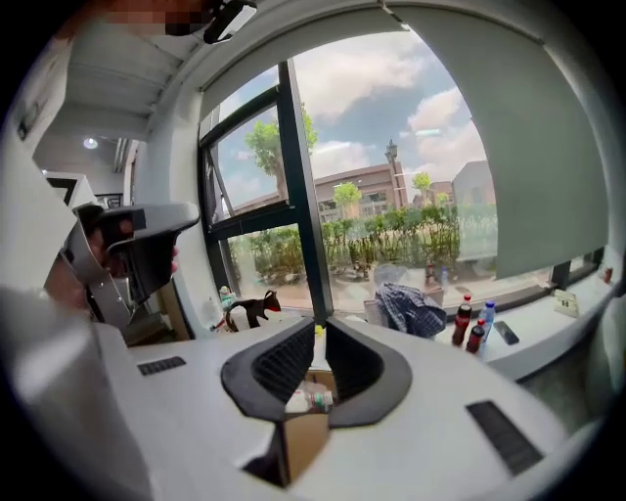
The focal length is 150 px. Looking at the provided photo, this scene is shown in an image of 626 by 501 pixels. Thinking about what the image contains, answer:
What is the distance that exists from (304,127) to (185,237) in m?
1.067

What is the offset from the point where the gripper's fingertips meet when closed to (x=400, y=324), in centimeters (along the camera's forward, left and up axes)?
(34.8, -30.6, -22.6)

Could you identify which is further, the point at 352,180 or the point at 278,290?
the point at 278,290

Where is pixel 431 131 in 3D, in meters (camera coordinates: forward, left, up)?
(0.438, -0.493, 0.499)

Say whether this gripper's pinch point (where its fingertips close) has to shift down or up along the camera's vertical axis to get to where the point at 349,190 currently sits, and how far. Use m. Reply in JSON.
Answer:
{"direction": "up", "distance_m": 0.323}

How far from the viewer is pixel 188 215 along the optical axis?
4.76 inches

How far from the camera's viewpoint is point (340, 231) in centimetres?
73.5

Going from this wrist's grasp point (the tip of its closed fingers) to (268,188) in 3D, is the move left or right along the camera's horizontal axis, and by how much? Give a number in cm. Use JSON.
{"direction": "left", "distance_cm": 28.7}

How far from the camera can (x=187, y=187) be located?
0.858m

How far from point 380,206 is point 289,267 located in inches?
24.81

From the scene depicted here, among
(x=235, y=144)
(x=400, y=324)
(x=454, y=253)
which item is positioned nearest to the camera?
(x=400, y=324)

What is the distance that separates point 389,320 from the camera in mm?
487

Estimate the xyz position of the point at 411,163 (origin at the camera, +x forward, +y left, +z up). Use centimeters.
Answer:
(52.4, -40.5, 36.1)

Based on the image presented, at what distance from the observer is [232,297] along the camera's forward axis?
0.900 metres

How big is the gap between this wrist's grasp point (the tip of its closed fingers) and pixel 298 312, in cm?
85.3

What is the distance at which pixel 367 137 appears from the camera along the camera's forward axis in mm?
558

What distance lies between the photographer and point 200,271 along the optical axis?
941mm

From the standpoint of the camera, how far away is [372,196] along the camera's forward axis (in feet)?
2.090

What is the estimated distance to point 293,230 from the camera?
83.8 centimetres

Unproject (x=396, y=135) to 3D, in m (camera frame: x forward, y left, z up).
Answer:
(0.508, -0.347, 0.490)

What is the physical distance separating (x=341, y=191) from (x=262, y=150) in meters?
0.577

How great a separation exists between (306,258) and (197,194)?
1047 millimetres

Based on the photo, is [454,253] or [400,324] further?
[454,253]

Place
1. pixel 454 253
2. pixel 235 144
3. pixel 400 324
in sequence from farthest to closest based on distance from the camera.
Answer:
pixel 235 144, pixel 454 253, pixel 400 324

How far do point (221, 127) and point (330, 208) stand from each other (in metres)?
1.072

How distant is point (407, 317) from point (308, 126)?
984 millimetres

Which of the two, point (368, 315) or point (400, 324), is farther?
point (368, 315)
